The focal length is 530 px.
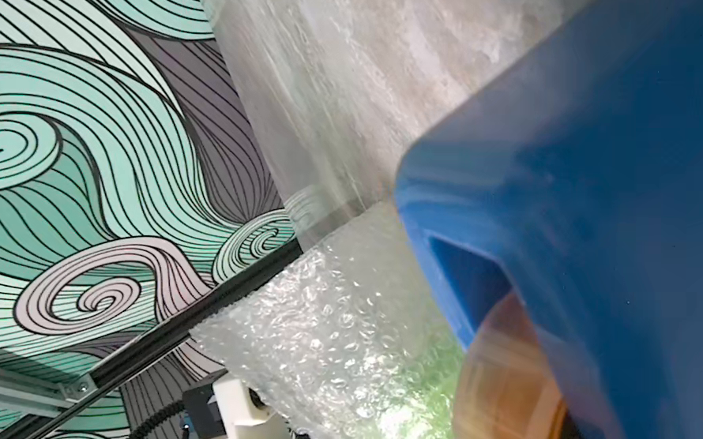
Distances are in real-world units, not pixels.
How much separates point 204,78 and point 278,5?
1.002ft

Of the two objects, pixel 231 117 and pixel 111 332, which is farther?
pixel 111 332

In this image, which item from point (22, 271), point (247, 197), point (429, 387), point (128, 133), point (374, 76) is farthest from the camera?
point (247, 197)

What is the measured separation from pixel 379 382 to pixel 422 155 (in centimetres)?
17.3

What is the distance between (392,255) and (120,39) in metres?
0.345

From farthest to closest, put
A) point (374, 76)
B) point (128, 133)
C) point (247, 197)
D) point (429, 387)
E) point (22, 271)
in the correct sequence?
1. point (247, 197)
2. point (22, 271)
3. point (128, 133)
4. point (429, 387)
5. point (374, 76)

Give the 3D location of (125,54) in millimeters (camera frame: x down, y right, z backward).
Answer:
(-123, -175, -497)

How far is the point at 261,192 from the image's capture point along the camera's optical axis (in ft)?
2.425

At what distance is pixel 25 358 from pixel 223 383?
0.501m

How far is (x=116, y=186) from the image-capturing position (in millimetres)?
599

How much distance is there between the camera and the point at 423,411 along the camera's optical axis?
228 millimetres

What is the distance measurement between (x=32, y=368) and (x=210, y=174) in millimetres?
328

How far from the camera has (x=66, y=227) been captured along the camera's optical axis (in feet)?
1.990

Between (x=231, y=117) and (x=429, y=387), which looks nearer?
(x=429, y=387)

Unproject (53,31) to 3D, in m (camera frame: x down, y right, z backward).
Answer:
(-0.125, -0.208, -0.456)

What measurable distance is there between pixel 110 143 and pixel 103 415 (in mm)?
443

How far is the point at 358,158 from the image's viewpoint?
282mm

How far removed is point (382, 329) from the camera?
0.756 ft

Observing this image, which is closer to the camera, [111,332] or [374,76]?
[374,76]

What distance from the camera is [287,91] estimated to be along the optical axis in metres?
0.345

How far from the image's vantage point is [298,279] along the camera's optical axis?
9.36 inches

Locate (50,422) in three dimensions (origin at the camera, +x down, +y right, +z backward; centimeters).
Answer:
(25.9, -39.1, -80.9)

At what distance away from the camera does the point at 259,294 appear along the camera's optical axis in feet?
0.814
